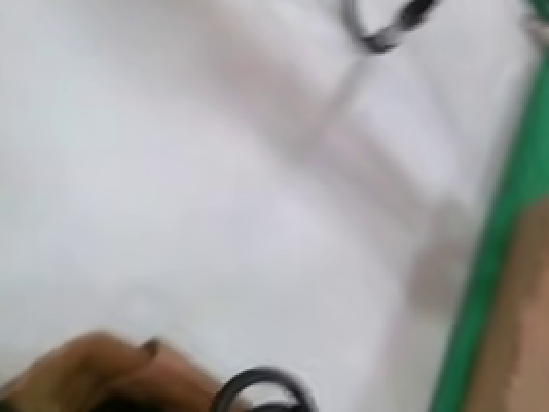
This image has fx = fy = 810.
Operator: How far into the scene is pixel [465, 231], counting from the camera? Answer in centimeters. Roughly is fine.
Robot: I'd estimate 56 cm.
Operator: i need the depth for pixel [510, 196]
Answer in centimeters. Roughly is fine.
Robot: Its depth is about 60 cm.
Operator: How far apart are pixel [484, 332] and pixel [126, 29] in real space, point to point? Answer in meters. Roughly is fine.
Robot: Around 0.27 m.
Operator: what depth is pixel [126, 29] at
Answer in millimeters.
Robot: Depth: 457 mm.
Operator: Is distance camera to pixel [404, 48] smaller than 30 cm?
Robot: No
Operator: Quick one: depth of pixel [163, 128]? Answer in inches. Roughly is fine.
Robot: 17 in.
